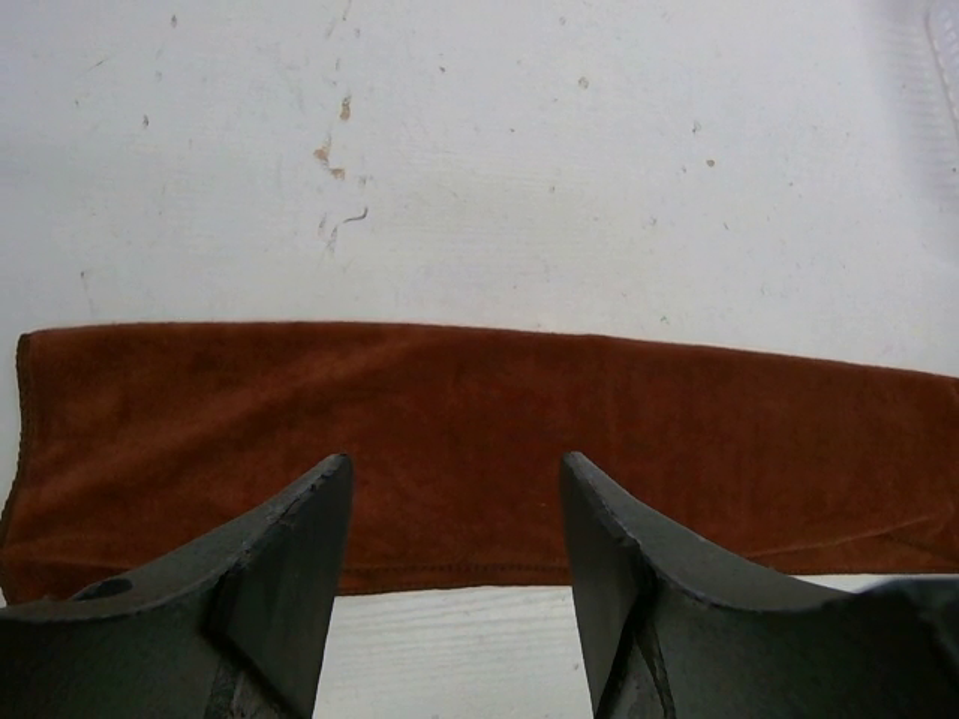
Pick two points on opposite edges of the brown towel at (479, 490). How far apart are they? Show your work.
Physical span ≈ 14.4 cm
Opposite edges: (475, 330), (482, 584)
Span in pixels = sqrt((482 - 475)^2 + (584 - 330)^2) = 254 px
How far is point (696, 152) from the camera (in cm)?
41.6
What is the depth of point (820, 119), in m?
0.456
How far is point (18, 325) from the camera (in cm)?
28.2
